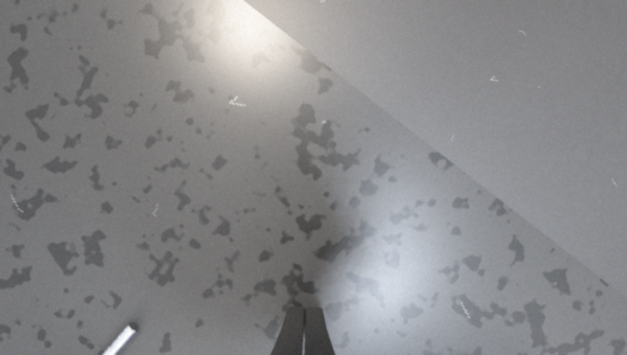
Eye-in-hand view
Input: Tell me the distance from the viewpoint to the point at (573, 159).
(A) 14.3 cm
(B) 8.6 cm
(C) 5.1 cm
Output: (A) 14.3 cm
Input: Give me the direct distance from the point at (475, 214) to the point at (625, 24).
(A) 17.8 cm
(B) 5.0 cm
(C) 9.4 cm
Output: (C) 9.4 cm
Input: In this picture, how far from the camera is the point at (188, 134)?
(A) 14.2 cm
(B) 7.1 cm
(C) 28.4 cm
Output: (A) 14.2 cm
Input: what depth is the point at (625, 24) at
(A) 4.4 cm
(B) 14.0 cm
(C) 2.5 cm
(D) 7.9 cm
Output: (B) 14.0 cm
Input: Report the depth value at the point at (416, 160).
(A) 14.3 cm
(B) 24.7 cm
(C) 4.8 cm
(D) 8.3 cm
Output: (A) 14.3 cm
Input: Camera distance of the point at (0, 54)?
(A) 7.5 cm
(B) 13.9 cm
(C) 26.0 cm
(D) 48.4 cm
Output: (B) 13.9 cm
